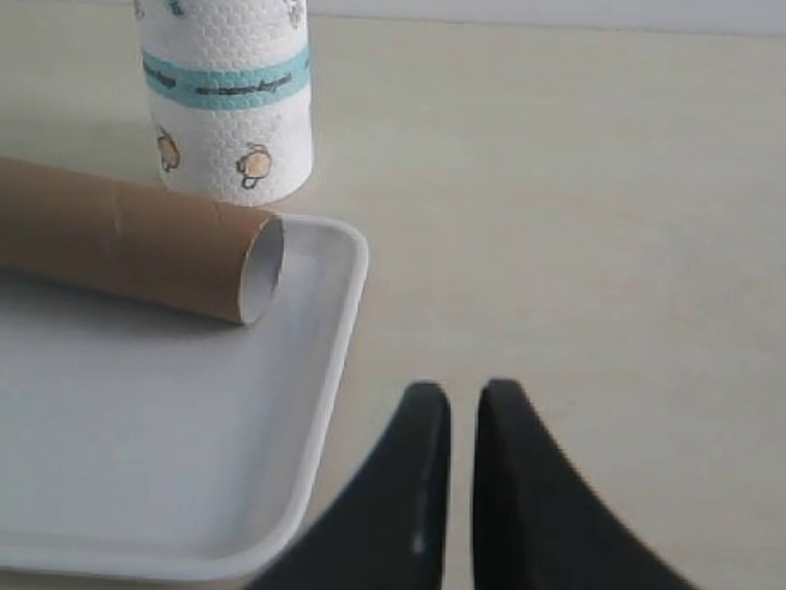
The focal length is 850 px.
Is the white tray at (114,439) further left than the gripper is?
Yes.
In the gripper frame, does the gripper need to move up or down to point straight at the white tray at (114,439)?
down
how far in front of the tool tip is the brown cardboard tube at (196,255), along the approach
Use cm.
22.3
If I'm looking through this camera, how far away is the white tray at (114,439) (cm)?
32.2
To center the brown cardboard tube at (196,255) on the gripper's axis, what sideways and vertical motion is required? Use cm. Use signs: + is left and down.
11.1, 6.6
